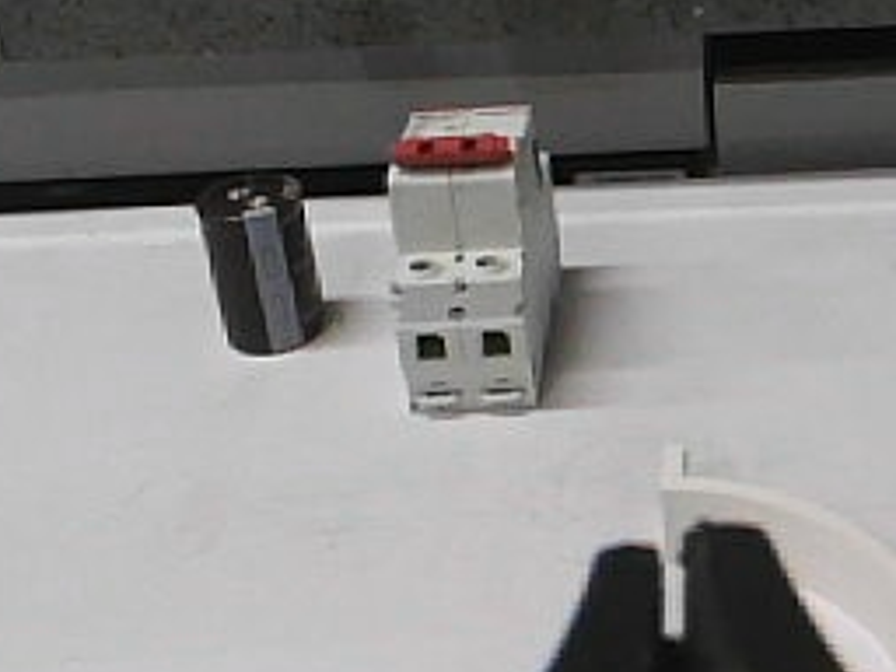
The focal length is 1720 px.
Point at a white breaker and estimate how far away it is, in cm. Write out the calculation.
Location: (470, 180)
Endpoints: (469, 111), (481, 408)
Span in pixels = √((481 − 469)² + (408 − 111)²) = 297 px
Physical span ≈ 8.1 cm
Depth = focal length × physical span / span in pixels = 1720 × 8.1 / 297 = 46.9 cm
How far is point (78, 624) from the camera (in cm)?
40.3
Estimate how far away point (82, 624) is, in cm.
40.3
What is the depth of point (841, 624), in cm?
37.9
